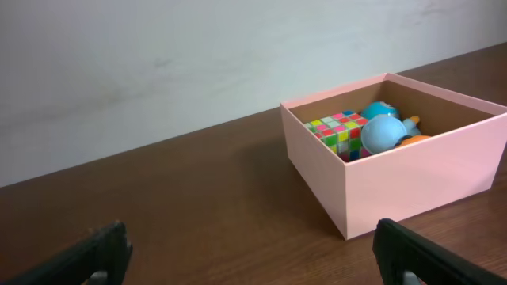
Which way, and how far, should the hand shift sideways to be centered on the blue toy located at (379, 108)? Right: 0.190 metres.
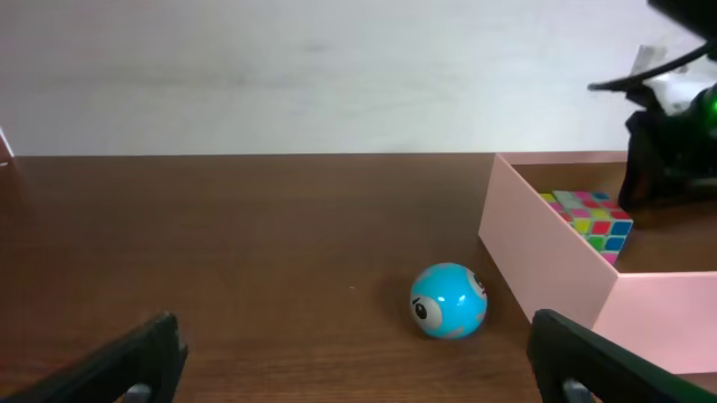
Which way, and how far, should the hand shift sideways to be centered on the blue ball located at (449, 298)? Right: 0.066 metres.
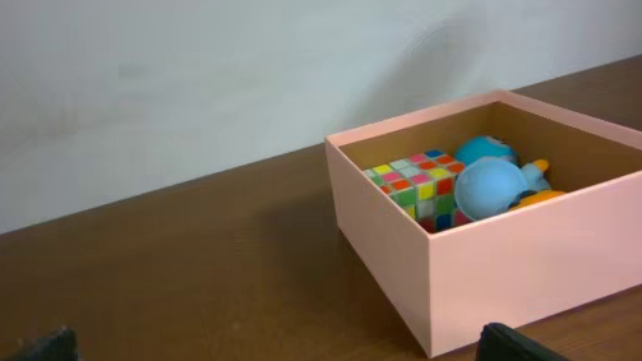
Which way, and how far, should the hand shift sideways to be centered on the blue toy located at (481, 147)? Right: 0.188 metres.
